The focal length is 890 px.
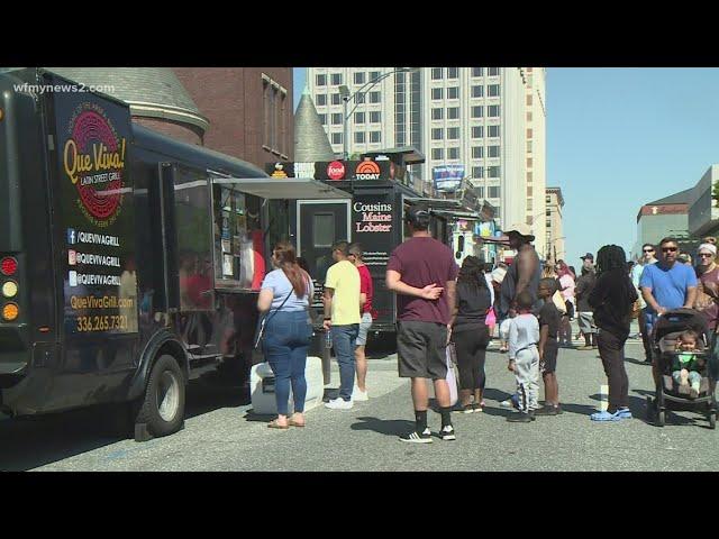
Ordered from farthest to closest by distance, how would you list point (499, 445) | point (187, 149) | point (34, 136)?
point (187, 149), point (499, 445), point (34, 136)

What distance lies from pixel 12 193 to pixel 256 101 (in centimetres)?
2781

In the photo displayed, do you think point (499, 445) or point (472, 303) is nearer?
point (499, 445)

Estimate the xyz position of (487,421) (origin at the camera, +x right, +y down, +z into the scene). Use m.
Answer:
(1.29, 1.54, 8.98)

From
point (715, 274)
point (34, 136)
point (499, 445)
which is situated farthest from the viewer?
point (715, 274)

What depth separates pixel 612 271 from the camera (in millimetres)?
8969

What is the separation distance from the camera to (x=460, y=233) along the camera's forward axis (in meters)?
19.9

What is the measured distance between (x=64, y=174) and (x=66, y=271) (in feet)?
2.35

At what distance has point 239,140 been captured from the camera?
32531mm

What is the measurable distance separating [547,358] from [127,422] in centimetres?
433

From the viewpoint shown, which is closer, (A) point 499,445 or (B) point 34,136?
(B) point 34,136

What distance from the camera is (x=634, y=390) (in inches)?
454

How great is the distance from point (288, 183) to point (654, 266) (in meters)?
4.15

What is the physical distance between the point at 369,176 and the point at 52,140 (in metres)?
10.0

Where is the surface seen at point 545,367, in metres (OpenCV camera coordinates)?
(1.96, 1.04, 9.34)

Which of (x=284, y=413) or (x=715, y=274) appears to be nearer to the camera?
(x=284, y=413)

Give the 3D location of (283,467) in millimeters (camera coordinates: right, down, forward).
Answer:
(-574, 1502, 6715)

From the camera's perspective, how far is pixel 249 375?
10148 millimetres

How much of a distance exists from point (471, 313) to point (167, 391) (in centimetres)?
335

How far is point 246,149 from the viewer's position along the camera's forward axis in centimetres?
3269

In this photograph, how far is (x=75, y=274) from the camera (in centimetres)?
655

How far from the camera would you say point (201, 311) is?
9000mm

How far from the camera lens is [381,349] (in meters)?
18.7
